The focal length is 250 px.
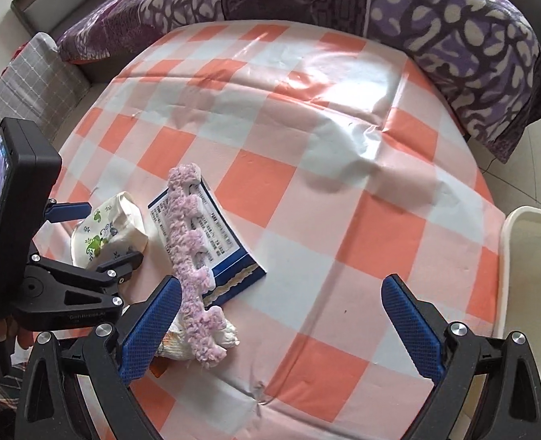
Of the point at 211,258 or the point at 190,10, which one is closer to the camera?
the point at 211,258

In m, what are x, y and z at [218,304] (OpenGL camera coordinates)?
(-0.039, -0.063, -0.175)

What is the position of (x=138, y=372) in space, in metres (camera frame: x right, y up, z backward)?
(-0.046, -0.053, -0.065)

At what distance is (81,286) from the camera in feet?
0.423

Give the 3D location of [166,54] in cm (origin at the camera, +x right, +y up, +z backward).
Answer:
(-17.4, 26.4, -31.0)

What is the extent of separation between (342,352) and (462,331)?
0.340 feet

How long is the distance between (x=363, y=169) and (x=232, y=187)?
0.108 meters

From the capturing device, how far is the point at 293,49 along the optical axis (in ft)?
0.813

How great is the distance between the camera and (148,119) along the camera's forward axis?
0.263 m

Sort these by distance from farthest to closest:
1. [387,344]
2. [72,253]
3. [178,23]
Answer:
[178,23] → [72,253] → [387,344]

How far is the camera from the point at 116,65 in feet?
2.184

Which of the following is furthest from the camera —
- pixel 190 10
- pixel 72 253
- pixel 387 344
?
pixel 190 10

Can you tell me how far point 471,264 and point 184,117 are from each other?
1.009 ft

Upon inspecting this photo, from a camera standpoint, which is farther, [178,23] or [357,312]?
[178,23]

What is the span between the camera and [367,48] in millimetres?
236

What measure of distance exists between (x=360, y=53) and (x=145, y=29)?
1.811ft

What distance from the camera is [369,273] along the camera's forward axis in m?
0.159

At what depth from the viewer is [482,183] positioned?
7.17 inches

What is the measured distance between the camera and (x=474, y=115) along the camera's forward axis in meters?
0.232

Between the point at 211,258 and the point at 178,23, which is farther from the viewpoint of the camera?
the point at 178,23

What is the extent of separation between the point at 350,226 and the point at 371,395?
126mm

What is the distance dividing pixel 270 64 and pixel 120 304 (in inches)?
10.70

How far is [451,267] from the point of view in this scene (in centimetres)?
14.5
